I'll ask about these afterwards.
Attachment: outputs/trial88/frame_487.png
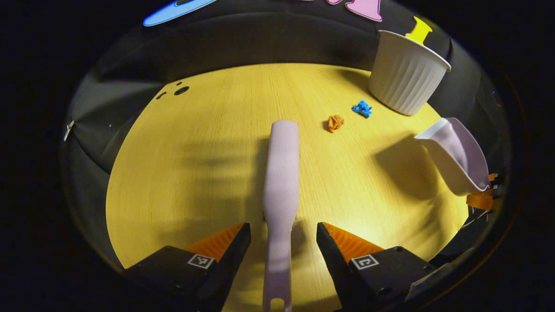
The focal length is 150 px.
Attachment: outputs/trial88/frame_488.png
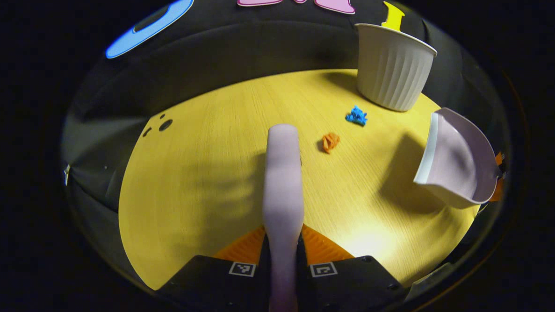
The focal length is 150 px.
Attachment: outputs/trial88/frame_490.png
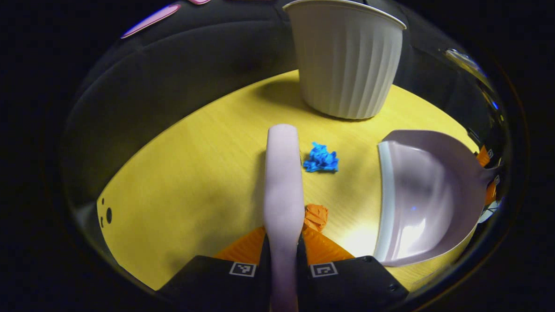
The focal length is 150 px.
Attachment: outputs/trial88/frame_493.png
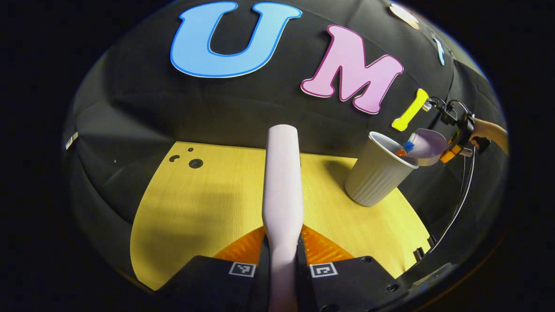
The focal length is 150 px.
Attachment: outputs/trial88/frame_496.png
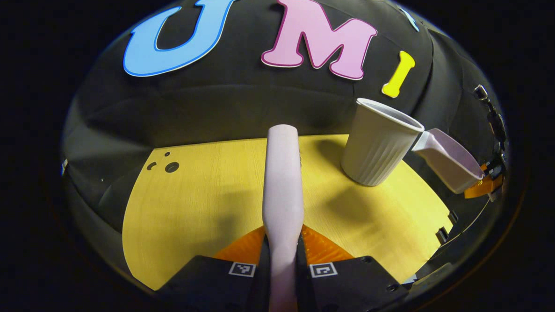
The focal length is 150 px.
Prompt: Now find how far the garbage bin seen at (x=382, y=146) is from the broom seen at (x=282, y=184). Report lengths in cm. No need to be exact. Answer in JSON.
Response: {"estimate_cm": 31}

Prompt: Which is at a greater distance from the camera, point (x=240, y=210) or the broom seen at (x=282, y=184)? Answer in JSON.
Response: {"estimate": "point (x=240, y=210)"}

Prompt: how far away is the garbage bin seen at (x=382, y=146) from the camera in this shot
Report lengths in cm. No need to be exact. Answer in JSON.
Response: {"estimate_cm": 30}

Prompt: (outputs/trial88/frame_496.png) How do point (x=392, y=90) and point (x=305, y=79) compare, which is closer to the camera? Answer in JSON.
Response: {"estimate": "point (x=305, y=79)"}

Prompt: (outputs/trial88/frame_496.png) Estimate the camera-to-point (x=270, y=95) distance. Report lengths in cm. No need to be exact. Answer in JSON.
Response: {"estimate_cm": 40}

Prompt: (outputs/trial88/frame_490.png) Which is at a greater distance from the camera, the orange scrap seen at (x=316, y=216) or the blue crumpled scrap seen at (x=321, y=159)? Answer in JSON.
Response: {"estimate": "blue crumpled scrap"}

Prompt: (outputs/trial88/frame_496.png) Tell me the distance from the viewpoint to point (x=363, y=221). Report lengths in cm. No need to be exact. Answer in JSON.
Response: {"estimate_cm": 28}

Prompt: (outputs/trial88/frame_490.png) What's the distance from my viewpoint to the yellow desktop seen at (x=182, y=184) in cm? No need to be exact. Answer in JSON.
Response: {"estimate_cm": 20}

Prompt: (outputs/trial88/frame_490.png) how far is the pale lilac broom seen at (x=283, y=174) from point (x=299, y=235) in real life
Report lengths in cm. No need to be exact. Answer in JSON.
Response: {"estimate_cm": 7}

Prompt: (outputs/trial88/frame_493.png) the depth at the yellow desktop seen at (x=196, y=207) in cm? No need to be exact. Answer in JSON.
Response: {"estimate_cm": 33}

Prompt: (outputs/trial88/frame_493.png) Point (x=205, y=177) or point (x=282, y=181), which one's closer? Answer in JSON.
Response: {"estimate": "point (x=282, y=181)"}

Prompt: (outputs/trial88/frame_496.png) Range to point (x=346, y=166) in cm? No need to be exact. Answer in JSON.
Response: {"estimate_cm": 41}

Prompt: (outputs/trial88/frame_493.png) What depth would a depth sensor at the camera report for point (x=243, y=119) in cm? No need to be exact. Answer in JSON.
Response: {"estimate_cm": 47}

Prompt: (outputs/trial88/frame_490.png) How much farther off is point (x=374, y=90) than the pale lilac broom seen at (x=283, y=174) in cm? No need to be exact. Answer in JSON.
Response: {"estimate_cm": 4}

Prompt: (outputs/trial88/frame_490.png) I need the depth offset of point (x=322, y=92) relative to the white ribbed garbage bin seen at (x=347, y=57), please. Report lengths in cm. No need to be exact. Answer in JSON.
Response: {"estimate_cm": 8}

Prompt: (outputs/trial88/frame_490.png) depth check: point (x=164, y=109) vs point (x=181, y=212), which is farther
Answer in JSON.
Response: {"estimate": "point (x=164, y=109)"}

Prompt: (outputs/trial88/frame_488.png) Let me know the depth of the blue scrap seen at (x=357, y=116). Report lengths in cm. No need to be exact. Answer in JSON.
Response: {"estimate_cm": 26}

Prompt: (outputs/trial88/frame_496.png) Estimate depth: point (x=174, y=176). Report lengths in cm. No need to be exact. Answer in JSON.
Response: {"estimate_cm": 36}

